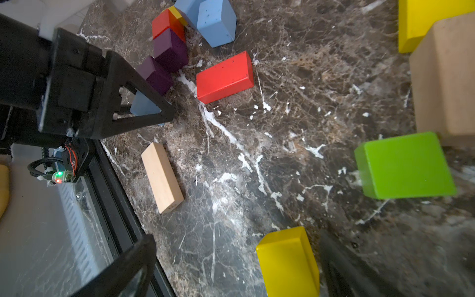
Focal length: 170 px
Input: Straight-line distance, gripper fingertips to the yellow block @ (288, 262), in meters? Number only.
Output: 0.034
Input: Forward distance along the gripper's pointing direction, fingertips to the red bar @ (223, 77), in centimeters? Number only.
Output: 11.5
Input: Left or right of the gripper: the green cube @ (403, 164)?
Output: right
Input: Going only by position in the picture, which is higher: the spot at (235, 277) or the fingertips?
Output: the fingertips
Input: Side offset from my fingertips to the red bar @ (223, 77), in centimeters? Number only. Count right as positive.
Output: -1.4
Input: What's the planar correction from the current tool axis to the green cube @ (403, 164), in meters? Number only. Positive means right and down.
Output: (0.085, -0.042)
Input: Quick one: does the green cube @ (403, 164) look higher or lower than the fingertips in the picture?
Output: higher
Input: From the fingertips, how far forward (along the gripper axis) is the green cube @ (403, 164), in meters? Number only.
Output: 0.011
